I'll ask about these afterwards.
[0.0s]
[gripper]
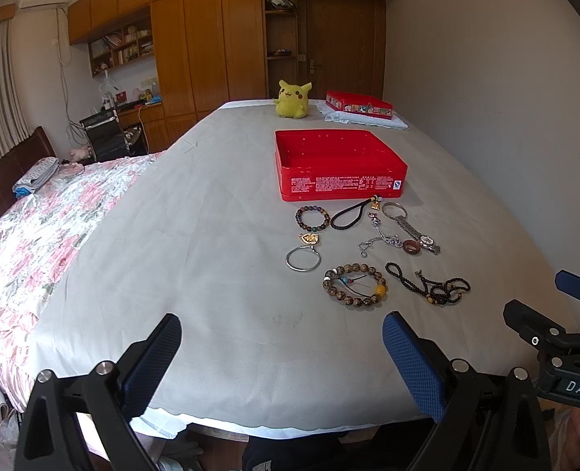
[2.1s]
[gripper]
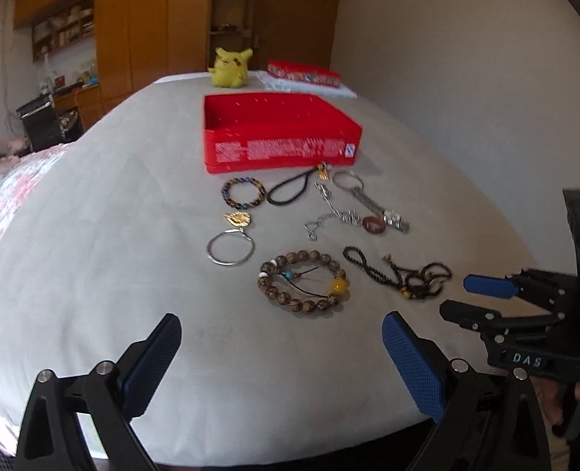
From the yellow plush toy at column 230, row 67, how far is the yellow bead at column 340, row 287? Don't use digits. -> eighty-two centimetres
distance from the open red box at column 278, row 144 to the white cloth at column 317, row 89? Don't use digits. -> sixty-three centimetres
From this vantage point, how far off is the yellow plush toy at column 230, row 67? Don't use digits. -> sixty-nine centimetres
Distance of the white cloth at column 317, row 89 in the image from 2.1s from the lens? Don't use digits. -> eighty centimetres
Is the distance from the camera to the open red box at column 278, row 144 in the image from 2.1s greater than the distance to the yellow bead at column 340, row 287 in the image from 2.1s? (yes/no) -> yes
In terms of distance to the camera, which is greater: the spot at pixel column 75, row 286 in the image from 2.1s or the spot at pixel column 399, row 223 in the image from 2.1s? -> the spot at pixel column 399, row 223 in the image from 2.1s
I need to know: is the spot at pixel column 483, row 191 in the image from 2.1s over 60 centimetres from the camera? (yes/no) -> yes
